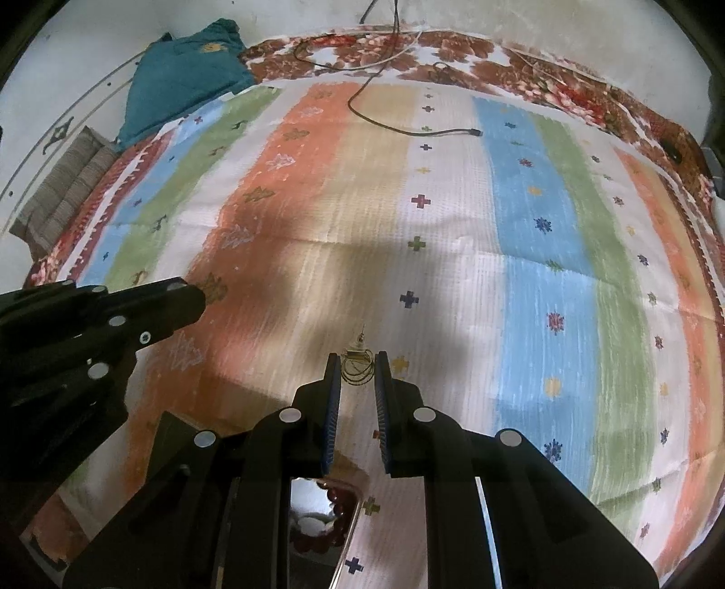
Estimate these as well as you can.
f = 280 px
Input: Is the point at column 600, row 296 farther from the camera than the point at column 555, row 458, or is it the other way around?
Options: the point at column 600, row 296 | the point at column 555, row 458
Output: the point at column 600, row 296
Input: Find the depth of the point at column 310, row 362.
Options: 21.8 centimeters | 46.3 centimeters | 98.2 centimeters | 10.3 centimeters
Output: 21.8 centimeters
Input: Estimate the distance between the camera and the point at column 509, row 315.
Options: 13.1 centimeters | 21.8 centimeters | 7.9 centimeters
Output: 21.8 centimeters
